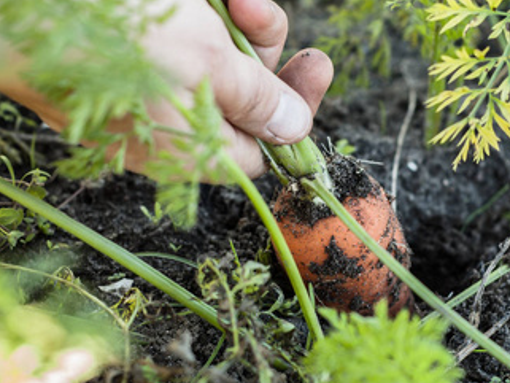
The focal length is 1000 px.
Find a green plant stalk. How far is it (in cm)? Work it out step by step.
Position in the image: (277, 242)
Endpoints: (224, 153), (323, 337)
Apparent size = sqrt((323 - 224)^2 + (337 - 153)^2) = 209 px
Real size ≈ 6.9 cm
Depth = focal length * real size / apparent size = 1000 * 6.9 / 209 = 33.0 cm
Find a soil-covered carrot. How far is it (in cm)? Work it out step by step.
Position in the image: (342, 247)
Endpoints: (294, 183), (391, 313)
Apparent size = sqrt((391 - 294)^2 + (313 - 183)^2) = 162 px
Real size ≈ 6.6 cm
Depth = focal length * real size / apparent size = 1000 * 6.6 / 162 = 40.7 cm
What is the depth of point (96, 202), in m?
0.47
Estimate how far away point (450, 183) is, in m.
0.51
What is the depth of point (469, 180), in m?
0.52
